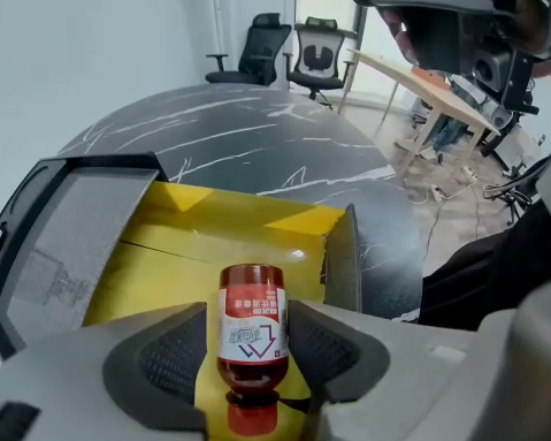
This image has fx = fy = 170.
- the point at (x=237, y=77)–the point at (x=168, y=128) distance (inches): 58.1
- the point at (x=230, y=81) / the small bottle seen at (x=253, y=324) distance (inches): 68.3
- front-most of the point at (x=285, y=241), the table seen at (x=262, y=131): point at (x=285, y=241)
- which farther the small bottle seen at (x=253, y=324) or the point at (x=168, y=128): point at (x=168, y=128)
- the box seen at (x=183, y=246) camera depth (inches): 5.8
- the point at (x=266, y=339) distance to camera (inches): 3.6
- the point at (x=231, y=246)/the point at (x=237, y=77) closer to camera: point at (x=231, y=246)
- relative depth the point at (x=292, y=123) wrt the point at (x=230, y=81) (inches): -36.7
